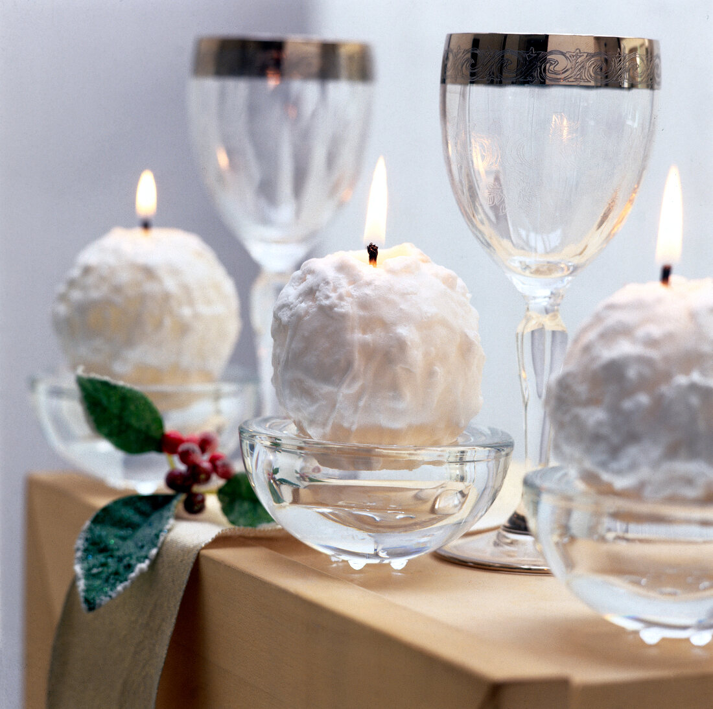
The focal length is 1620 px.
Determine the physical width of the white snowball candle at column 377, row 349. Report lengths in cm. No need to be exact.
about 7cm
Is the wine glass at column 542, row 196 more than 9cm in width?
no
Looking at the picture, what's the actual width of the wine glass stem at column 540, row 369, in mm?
about 15mm
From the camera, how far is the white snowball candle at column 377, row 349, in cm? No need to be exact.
about 54cm
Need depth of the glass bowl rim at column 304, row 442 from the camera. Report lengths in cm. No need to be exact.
about 55cm
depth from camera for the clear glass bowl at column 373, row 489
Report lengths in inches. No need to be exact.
about 22in
